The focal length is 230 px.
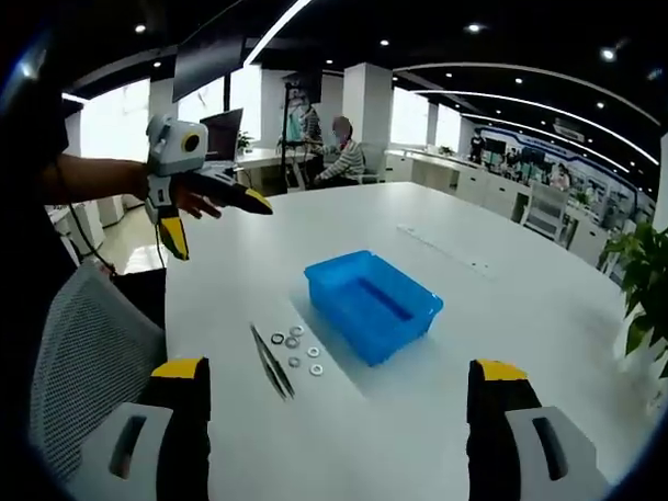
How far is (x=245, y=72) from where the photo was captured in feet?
10.02

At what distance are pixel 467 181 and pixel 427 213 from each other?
2.07 meters

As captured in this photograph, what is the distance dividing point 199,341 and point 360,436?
233 mm

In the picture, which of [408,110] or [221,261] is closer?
[221,261]

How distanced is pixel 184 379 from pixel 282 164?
6.883 ft

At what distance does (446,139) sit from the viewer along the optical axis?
5132mm

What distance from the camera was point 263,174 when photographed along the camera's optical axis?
2763mm

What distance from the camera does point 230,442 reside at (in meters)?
0.15

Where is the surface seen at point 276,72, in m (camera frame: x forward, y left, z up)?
(3.317, 1.094, 3.340)

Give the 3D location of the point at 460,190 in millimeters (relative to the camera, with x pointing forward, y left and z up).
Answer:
(2393, -1484, 728)

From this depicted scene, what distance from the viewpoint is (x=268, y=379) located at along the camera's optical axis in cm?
22.4

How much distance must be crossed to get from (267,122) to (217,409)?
4445 millimetres

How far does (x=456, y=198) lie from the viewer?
1.00 metres

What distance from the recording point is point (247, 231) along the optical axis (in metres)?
0.56

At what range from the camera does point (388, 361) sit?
9.99 inches

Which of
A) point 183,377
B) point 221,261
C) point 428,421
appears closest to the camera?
point 183,377

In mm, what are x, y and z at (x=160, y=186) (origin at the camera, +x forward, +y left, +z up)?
(192, 187, 70)

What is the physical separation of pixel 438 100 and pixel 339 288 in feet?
20.77

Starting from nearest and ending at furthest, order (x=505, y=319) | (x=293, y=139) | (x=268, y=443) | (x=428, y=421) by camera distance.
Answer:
(x=268, y=443) < (x=428, y=421) < (x=505, y=319) < (x=293, y=139)

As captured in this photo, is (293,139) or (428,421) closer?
(428,421)

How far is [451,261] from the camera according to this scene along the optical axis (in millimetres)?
470

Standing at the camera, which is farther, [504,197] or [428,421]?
[504,197]

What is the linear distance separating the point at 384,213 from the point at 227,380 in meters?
0.64
